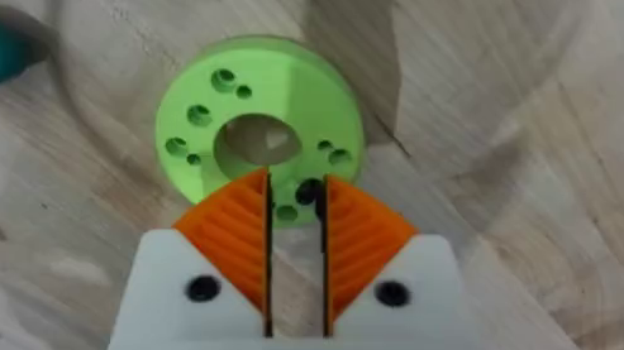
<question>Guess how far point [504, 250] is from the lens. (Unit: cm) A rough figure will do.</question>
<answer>The camera is 25 centimeters from point [504, 250].</answer>
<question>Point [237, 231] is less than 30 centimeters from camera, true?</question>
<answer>yes</answer>
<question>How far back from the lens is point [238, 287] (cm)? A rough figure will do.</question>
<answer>Approximately 15 centimeters.</answer>
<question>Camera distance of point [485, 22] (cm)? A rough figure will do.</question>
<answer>18 centimeters.</answer>
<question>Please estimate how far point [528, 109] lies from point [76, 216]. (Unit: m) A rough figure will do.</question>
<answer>0.23 meters or so.</answer>
